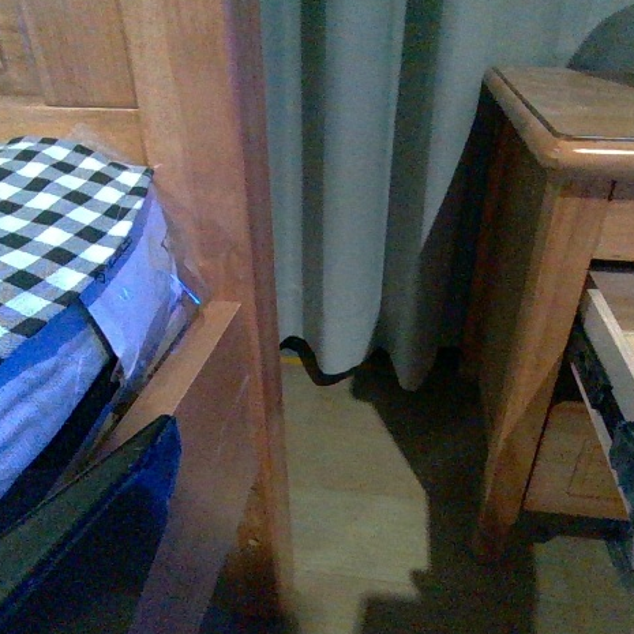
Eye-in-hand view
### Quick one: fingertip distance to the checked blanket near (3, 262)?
Roughly 197 millimeters.

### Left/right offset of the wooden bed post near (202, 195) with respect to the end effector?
94 millimeters to the left.

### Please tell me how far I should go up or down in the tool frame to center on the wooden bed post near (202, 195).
27 millimeters down.

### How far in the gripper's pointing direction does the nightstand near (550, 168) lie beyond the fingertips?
Roughly 307 millimeters.

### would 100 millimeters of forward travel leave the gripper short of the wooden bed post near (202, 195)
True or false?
True.

